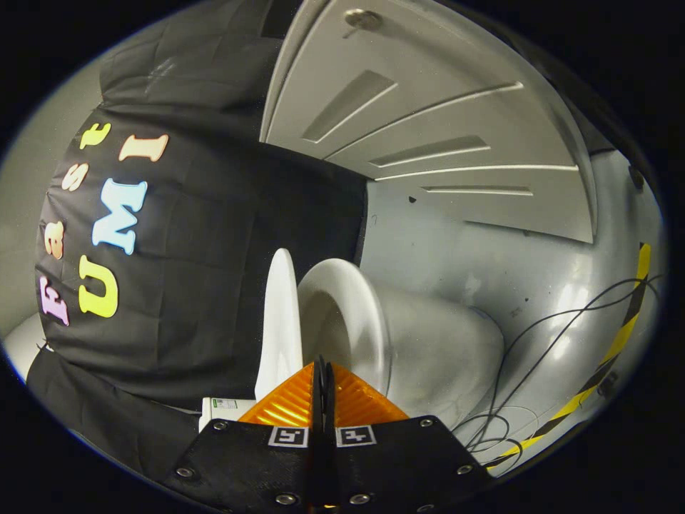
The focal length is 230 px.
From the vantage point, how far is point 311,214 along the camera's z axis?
1155 mm

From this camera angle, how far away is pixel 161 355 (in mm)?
760

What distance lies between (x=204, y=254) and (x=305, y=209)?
0.546 meters

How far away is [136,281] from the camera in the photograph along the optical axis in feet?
2.432

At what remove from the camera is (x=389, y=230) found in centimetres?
106.6

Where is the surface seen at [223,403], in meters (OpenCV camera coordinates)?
(-0.285, 0.415, 0.411)

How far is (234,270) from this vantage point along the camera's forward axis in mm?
970

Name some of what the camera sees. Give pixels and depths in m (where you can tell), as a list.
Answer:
- grey floor (499,264): 0.542 m
- black cloth wall (193,285): 0.877 m
- white panelled door (428,121)
- toilet lid (280,321)
- yellow-and-black striped tape (614,350)
- white seat ring (349,314)

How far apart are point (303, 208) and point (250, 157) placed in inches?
16.04

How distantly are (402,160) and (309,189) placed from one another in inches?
36.39

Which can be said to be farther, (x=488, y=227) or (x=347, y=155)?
(x=488, y=227)

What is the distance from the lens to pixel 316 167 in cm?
117.2

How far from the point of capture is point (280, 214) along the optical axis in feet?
3.529

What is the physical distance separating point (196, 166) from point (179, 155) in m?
0.130

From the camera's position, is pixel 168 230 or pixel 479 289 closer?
pixel 479 289

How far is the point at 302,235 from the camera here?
1130 mm

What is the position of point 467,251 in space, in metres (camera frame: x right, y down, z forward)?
(0.391, -0.023, 0.662)

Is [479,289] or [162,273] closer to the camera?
[479,289]
